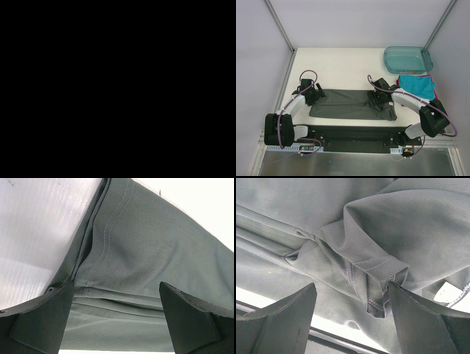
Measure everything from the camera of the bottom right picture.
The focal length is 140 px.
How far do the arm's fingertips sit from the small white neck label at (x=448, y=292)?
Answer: 118 millimeters
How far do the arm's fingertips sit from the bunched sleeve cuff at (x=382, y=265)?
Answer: 45 millimeters
